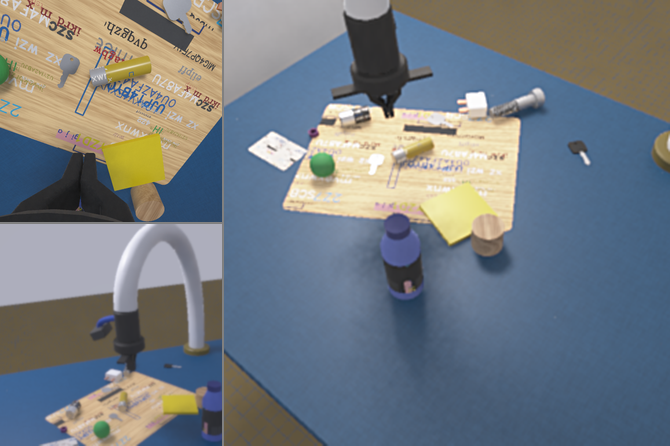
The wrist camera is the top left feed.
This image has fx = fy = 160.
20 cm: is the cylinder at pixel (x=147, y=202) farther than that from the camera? yes
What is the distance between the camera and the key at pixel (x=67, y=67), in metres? about 0.193 m
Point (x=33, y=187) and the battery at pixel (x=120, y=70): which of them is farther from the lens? point (x=33, y=187)
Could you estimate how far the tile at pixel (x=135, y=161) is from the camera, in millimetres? about 250 mm
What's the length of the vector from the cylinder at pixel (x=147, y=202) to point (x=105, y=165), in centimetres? about 8.1 cm
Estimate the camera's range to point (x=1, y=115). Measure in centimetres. about 20.9 cm
